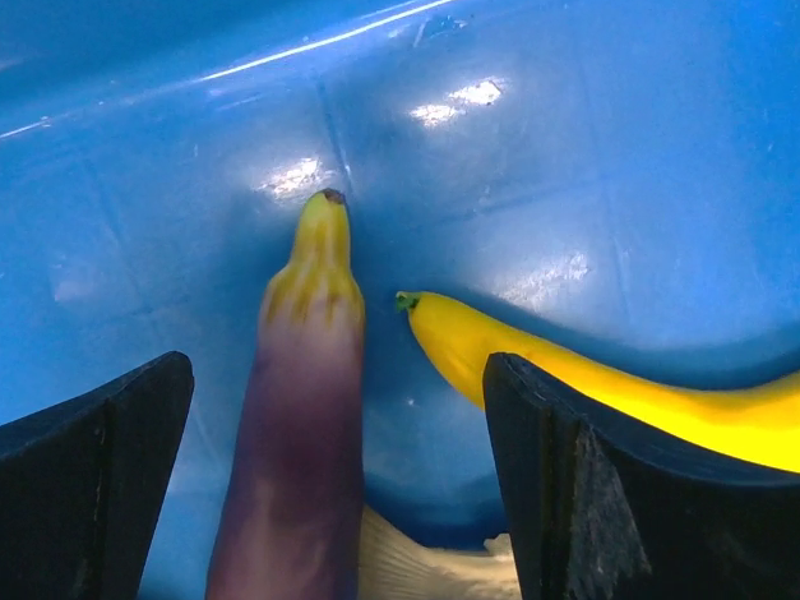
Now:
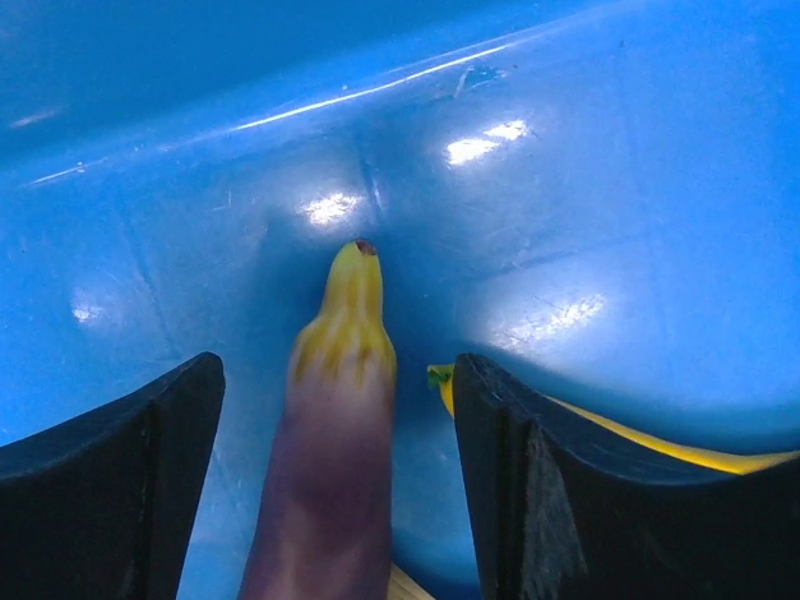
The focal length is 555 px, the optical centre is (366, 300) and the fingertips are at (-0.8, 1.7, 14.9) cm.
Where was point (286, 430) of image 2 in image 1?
[258, 374]
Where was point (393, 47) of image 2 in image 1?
out of view
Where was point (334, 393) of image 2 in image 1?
[304, 337]
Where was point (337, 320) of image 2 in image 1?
[306, 267]
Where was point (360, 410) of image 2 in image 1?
[330, 354]
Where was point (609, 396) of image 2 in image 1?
[571, 335]
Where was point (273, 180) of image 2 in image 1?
[239, 133]
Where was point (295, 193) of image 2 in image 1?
[261, 146]
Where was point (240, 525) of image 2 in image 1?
[215, 475]
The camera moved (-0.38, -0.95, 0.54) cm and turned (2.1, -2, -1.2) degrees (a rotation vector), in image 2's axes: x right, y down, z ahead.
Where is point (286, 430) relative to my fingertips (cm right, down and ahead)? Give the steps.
In image 1: (258, 374)
Lens distortion: small
With the camera's turn undone = (258, 374) rotated by (-2.1, 2, 1.2) degrees = (276, 392)
Shift in y = 392 − 430 = -38 px
Pixels from centre = 392 − 300 = 92 px
Depth = (focal length × move down − pixels from centre × move ahead) ÷ shift = (555 × (-0.95) − 92 × 0.54) ÷ (-38) = (-527.25 − 49.68) ÷ (-38) = -576.93 ÷ (-38) = 15.2 cm
Right of the camera = (x − centre x) × depth ÷ focal length = (286 − 366) × 15.2 ÷ 555 = -2.2 cm
Down from the camera = (y − centre y) × depth ÷ focal length = (430 − 300) × 15.2 ÷ 555 = 3.6 cm
Offset = (right, down, depth) − fingertips = (-2.2, 3.6, 15.2) − (-0.8, 1.7, 14.9) = (-1.4, 1.9, 0.3) cm
Would the fingertips close on that exact spot? maybe
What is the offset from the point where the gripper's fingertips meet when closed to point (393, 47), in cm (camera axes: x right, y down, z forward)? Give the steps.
In image 1: out of view, so can't triangulate
Depth ≈ 14.9 cm
Right of the camera = (x − centre x) × depth ÷ focal length = (393 − 366) × 14.9 ÷ 555 = 0.7 cm
Down from the camera = (y − centre y) × depth ÷ focal length = (47 − 300) × 14.9 ÷ 555 = -6.8 cm
Offset = (right, down, depth) − fingertips = (0.7, -6.8, 14.9) − (-0.8, 1.7, 14.9) = (1.5, -8.5, 0.0) cm
Would the fingertips close on that exact spot? no
